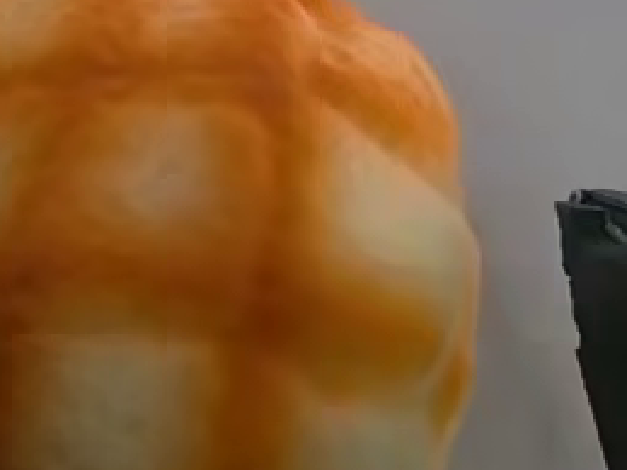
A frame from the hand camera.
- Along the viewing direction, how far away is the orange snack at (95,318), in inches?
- Roughly 3.1in
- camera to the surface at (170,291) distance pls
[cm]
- Roughly 7.8cm
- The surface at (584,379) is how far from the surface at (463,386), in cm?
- Roughly 1.3cm
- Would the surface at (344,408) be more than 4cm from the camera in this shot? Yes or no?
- Yes
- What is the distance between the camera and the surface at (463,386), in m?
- Roughly 0.092m
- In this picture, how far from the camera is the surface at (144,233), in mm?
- Roughly 79mm
